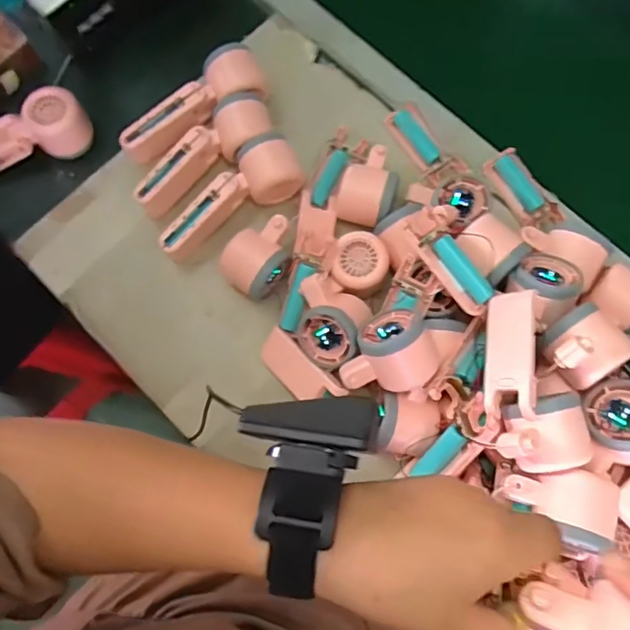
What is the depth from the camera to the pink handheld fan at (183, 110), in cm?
58.8
